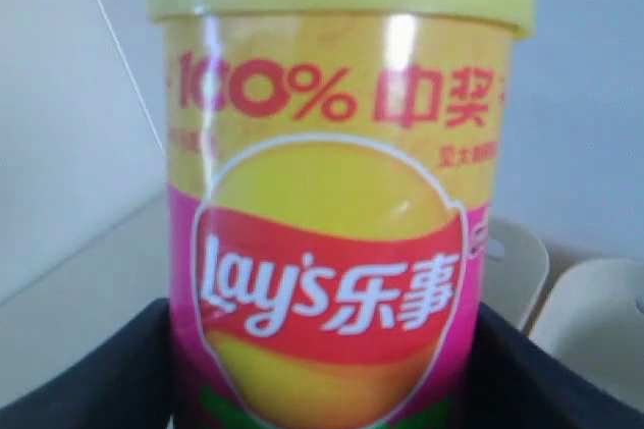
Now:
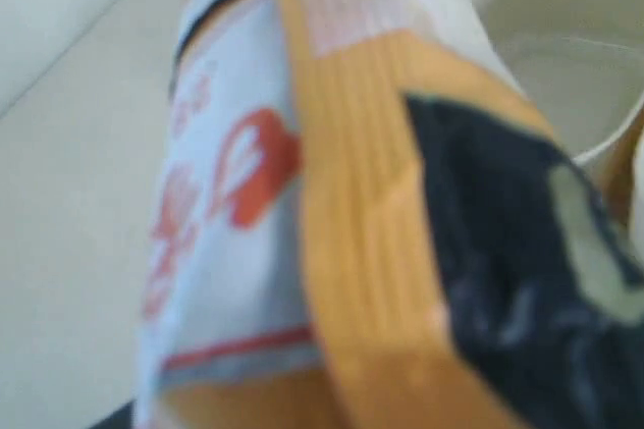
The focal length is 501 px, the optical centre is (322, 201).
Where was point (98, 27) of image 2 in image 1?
[86, 246]
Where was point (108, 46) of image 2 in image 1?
[95, 272]
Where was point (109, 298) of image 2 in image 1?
out of view
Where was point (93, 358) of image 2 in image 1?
out of view
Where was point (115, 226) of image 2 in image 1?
out of view
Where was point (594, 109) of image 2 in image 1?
out of view
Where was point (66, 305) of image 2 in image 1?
out of view
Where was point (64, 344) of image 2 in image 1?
out of view
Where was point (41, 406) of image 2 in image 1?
out of view
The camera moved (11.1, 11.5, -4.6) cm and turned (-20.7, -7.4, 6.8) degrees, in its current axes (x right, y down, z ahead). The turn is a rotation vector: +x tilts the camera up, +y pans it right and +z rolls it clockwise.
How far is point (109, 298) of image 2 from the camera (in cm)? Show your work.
In image 1: out of view, so can't triangulate
Depth ≈ 54.1 cm
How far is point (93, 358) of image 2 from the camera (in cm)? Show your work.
In image 1: out of view, so can't triangulate
Depth ≈ 50.5 cm
